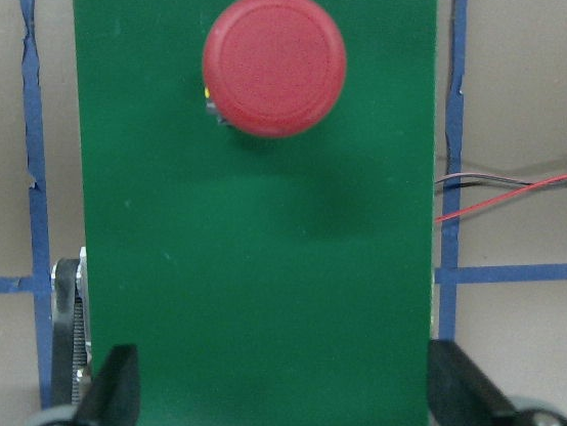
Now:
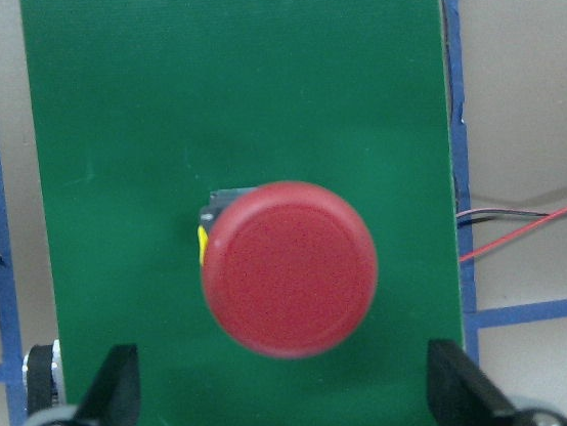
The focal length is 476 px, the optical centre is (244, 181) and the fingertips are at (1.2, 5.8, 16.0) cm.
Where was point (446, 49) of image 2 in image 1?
[451, 22]
